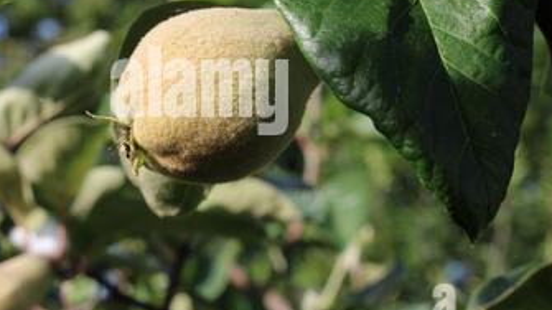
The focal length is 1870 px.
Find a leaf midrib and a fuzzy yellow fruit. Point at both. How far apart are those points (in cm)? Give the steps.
Leaf midrib: at (453, 89), depth ≈ 51.1 cm
Fuzzy yellow fruit: at (206, 117), depth ≈ 54.7 cm
Difference in the image plane ≈ 6.8 cm
Depth difference = 54.7 − 51.1 = 3.6 cm
Straight-line distance = √(difference in the image plane² + depth difference²) = √(6.8² + 3.6²) = 7.7 cm
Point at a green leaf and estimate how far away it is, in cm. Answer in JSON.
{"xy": [427, 38], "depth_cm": 51.7}
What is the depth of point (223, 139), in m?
0.55
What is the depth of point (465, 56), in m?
0.51
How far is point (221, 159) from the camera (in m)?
0.55
